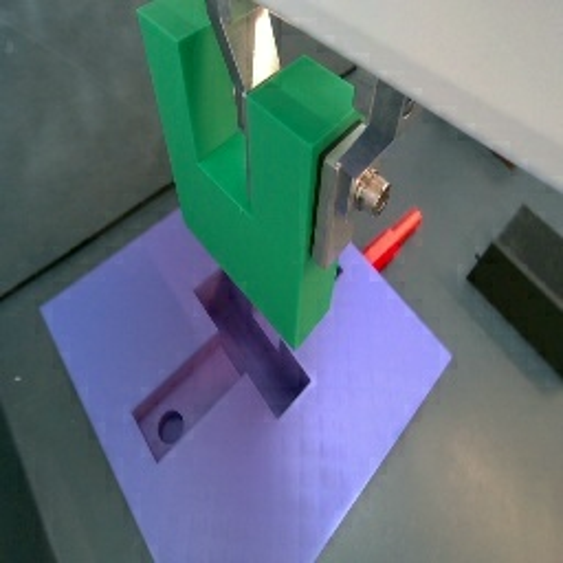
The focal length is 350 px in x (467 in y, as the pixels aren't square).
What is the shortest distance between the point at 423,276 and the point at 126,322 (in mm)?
296

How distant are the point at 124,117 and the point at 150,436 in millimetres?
247

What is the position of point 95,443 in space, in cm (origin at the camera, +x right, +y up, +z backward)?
(-14.5, -9.7, -27.6)

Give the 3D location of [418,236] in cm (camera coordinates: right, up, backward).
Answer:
(16.5, 4.1, -39.4)

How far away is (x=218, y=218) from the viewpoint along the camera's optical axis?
7.03 inches

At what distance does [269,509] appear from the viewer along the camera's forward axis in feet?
0.714

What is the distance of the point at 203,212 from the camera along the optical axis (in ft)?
0.625

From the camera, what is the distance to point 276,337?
0.289 m

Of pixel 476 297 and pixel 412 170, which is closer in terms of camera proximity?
pixel 476 297

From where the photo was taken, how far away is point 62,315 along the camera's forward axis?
0.856 ft

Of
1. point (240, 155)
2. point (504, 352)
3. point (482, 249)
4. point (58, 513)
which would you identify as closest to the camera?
point (240, 155)

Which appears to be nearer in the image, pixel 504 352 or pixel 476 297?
pixel 504 352

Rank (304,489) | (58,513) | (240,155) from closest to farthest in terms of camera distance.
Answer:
(240,155) < (304,489) < (58,513)

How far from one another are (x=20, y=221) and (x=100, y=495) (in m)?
0.203

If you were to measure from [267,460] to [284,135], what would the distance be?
17.2cm

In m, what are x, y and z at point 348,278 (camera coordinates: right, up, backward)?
(0.063, 0.004, -0.296)

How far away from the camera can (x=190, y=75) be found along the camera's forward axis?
146mm

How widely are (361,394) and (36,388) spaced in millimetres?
269

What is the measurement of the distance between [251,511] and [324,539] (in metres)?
0.047

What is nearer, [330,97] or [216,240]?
[330,97]

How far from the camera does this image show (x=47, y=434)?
0.904 feet

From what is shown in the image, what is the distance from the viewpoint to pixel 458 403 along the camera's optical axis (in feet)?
1.028

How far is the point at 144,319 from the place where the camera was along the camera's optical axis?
0.265 meters
